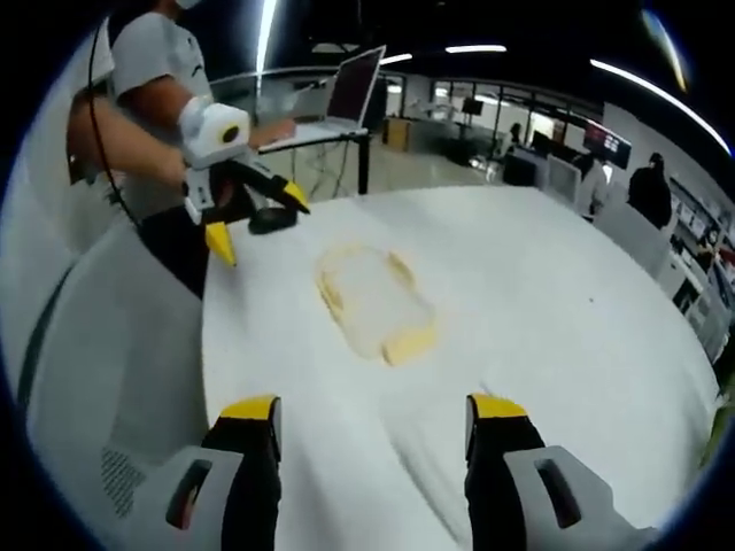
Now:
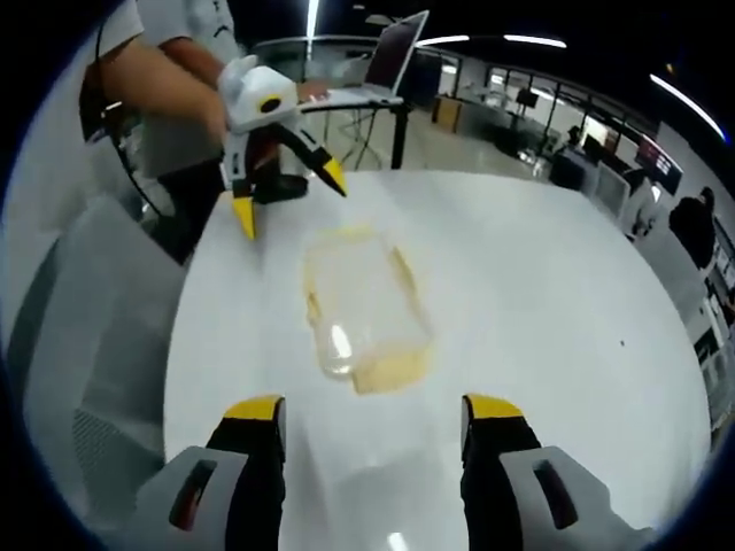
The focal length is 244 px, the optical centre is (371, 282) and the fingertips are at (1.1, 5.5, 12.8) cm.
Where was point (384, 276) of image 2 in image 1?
[385, 276]
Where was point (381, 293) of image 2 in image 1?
[387, 289]
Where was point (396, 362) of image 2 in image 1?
[412, 340]
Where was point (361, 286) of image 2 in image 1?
[369, 286]
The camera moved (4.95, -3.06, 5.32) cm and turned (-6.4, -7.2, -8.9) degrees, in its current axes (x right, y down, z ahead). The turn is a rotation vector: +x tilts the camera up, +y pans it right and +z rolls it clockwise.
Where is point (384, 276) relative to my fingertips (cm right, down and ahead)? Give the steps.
Match in image 1: (385, 276)
Lens distortion: small
Without the rotation = (385, 276) rotated by (6.4, 7.2, 8.9) degrees = (419, 253)
Shift in x = 419 − 384 = 35 px
Pixels from centre = 419 − 371 = 48 px
Depth = (focal length × move right − pixels from centre × move ahead) ÷ shift = (244 × 4.95 − 48 × 5.32) ÷ 35 = (1207.8 − 255.36) ÷ 35 = 952.44 ÷ 35 = 27.2 cm
Right of the camera = (x − centre x) × depth ÷ focal length = (384 − 371) × 27.2 ÷ 244 = 1.4 cm
Down from the camera = (y − centre y) × depth ÷ focal length = (276 − 282) × 27.2 ÷ 244 = -0.7 cm
From the fingertips = (right, down, depth) − fingertips = (1.4, -0.7, 27.2) − (1.1, 5.5, 12.8) = (0.3, -6.2, 14.4) cm
Would closing now pinch that exact spot? no
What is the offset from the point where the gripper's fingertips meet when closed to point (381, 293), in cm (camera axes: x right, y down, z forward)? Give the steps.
Match in image 1: (387, 289)
Lens distortion: small
Without the rotation = (387, 289) rotated by (6.4, 7.2, 8.9) degrees = (419, 267)
Shift in x = 419 − 381 = 38 px
Pixels from centre = 419 − 371 = 48 px
Depth = (focal length × move right − pixels from centre × move ahead) ÷ shift = (244 × 4.95 − 48 × 5.32) ÷ 38 = (1207.8 − 255.36) ÷ 38 = 952.44 ÷ 38 = 25.1 cm
Right of the camera = (x − centre x) × depth ÷ focal length = (381 − 371) × 25.1 ÷ 244 = 1.0 cm
Down from the camera = (y − centre y) × depth ÷ focal length = (293 − 282) × 25.1 ÷ 244 = 1.1 cm
From the fingertips = (right, down, depth) − fingertips = (1.0, 1.1, 25.1) − (1.1, 5.5, 12.8) = (-0.1, -4.4, 12.3) cm
Would closing now pinch that exact spot? no
